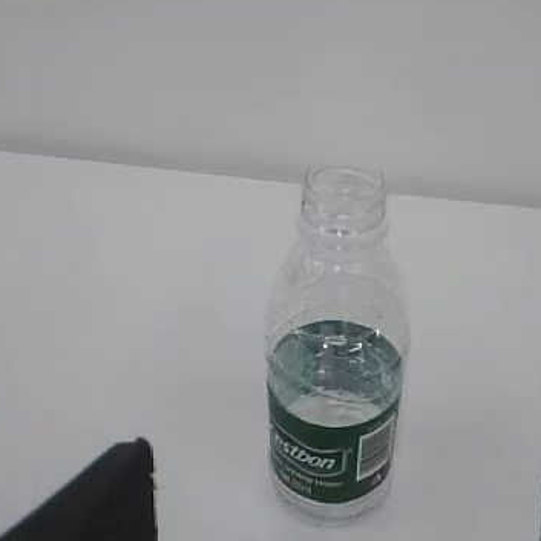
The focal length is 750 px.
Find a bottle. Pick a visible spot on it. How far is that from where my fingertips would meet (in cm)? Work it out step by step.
Where the fingertips would meet: at (345, 465), depth ≈ 12.1 cm
Bottle: at (337, 334), depth ≈ 27.6 cm
Forward = object depth − fingertip depth = 27.6 − 12.1 = 15.5 cm
Right of the fingertips ≈ -0.4 cm
Down from the fingertips ≈ -1.6 cm
Straight-line distance = √(forward² + right² + down²) = √(15.5² + (-0.4)² + (-1.6)²) = 15.6 cm
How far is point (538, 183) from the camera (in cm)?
57.1
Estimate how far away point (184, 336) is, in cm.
44.3
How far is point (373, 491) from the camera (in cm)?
33.9
